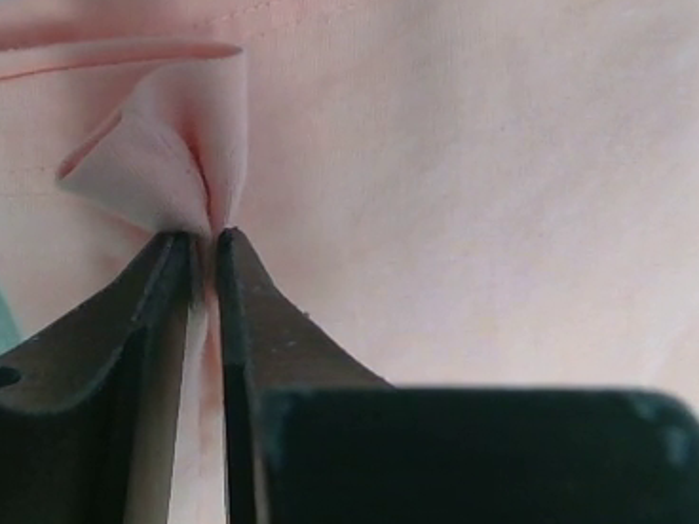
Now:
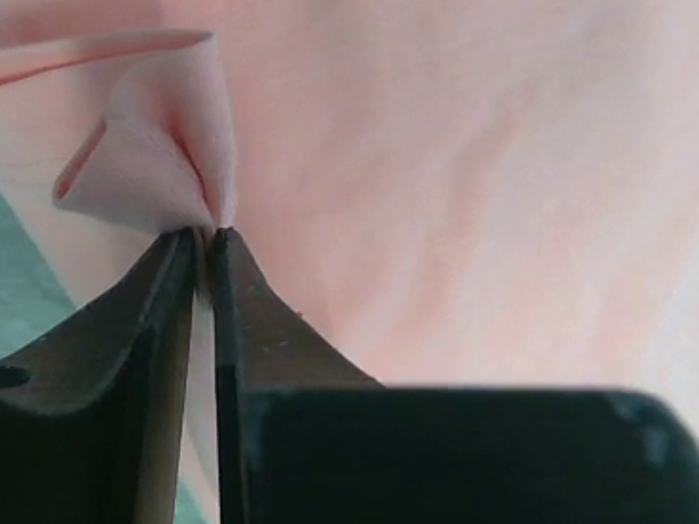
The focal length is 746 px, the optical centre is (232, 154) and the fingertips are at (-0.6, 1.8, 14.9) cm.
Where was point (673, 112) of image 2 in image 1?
out of view
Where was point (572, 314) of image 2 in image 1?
[633, 366]
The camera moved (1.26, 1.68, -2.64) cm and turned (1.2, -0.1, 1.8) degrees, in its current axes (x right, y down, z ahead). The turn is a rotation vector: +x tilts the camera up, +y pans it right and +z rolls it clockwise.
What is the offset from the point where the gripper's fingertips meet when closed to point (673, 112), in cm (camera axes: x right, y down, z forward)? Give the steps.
Match in image 1: out of view, so can't triangulate
Estimated depth ~ 25.1 cm
Right of the camera ~ 15.0 cm
Down from the camera ~ -1.4 cm
Offset = (right, down, depth) - fingertips = (15.0, -1.4, 25.1) - (-0.6, 1.8, 14.9) = (15.6, -3.2, 10.2) cm
Between the fingers? no
